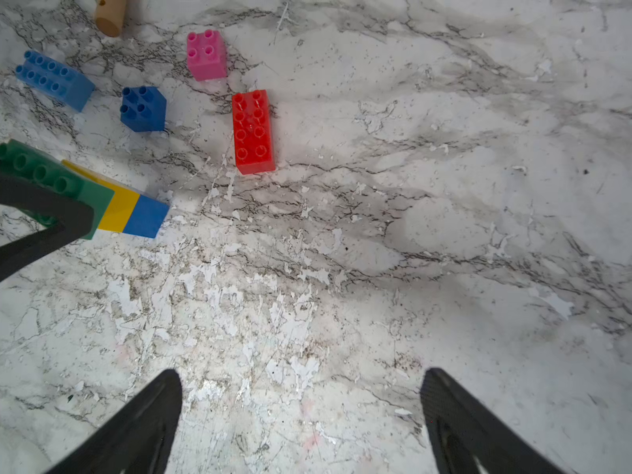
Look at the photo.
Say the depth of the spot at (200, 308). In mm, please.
224 millimetres.
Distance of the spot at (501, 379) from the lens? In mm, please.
214 millimetres.
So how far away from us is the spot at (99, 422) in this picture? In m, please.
0.212 metres.
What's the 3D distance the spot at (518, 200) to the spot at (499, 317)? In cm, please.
9.1 centimetres.
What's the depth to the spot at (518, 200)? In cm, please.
23.3 centimetres.
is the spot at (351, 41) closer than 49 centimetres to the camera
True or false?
True.
